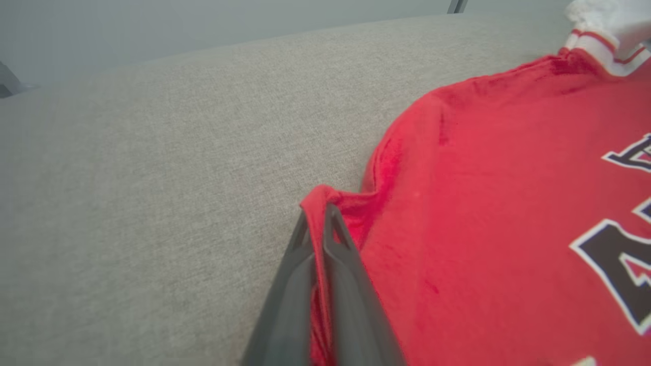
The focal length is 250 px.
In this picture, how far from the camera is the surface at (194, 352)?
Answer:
8.6 centimetres
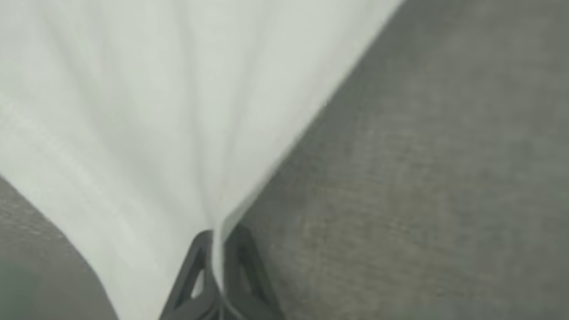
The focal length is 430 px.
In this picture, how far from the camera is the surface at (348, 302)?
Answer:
8.9 centimetres
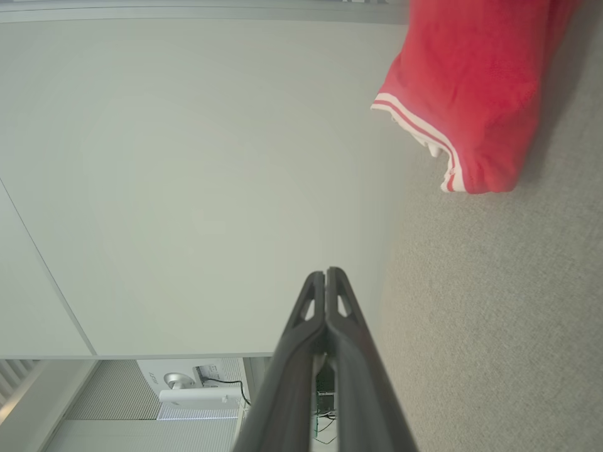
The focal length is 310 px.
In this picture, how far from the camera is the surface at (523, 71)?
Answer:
14.0 centimetres
